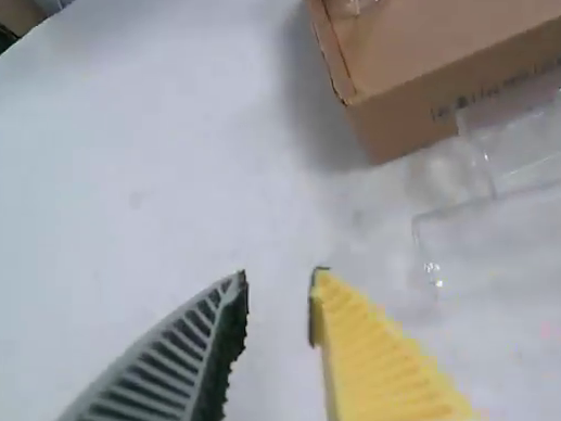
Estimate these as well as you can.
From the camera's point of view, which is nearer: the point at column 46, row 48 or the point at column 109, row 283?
The point at column 109, row 283

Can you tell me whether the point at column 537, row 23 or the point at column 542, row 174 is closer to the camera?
The point at column 537, row 23

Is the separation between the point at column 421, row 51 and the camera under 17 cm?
No

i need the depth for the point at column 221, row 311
11.3 cm

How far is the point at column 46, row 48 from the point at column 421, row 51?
34.9 cm

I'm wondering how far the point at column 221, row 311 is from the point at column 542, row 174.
17.7 cm

